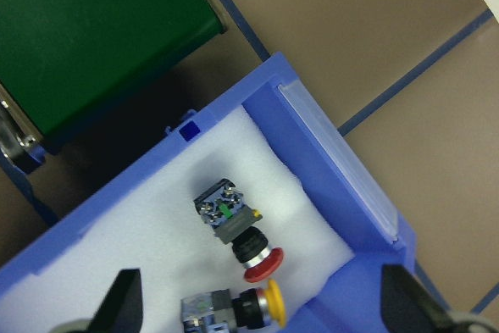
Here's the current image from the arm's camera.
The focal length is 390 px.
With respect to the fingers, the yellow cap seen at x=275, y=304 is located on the right.
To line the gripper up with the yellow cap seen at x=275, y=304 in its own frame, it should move 2.2 centimeters to the right and 8.5 centimeters down.
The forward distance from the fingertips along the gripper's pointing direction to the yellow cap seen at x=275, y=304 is 12.5 centimeters.
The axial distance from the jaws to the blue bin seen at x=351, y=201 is 15.7 centimeters.
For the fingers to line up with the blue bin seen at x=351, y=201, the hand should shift 8.6 centimeters to the right.
